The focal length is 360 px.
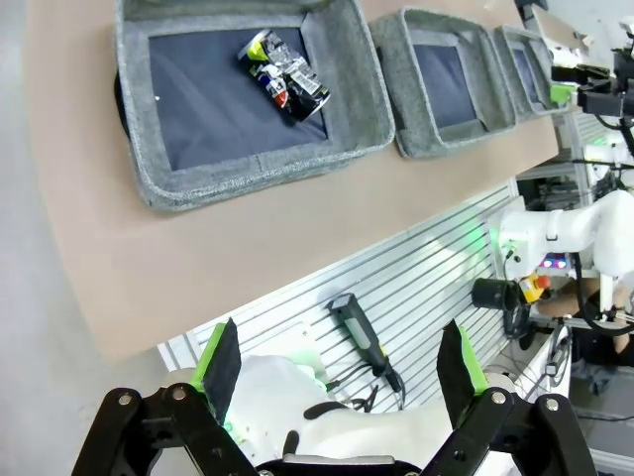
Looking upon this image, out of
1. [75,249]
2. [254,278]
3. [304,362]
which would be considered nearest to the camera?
[75,249]

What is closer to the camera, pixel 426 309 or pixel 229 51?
pixel 229 51

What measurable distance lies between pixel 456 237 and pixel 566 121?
1056 mm

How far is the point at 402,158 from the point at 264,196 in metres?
0.27

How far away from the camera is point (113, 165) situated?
332 mm

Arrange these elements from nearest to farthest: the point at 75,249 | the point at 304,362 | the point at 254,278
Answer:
the point at 75,249 < the point at 254,278 < the point at 304,362

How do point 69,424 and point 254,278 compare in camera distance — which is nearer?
point 254,278

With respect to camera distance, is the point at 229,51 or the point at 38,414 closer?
the point at 229,51

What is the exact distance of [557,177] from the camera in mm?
1412

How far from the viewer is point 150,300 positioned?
1.159 ft

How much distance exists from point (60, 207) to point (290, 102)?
29.3 centimetres

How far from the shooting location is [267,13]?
0.39m

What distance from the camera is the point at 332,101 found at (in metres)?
0.45

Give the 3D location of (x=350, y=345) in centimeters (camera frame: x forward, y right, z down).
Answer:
(67.1, 7.6, 19.1)

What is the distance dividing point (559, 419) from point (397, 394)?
2.399 feet

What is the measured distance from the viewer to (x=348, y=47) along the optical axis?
41.6 centimetres

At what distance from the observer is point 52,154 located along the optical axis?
291 millimetres

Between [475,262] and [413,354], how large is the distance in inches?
11.87

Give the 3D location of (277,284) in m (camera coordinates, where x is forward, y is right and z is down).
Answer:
(0.453, -0.041, 0.048)

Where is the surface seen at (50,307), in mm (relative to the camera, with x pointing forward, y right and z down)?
(857, -768, 182)

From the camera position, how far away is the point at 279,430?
1.307 feet

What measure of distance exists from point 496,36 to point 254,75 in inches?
22.59

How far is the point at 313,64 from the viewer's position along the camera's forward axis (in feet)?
1.44
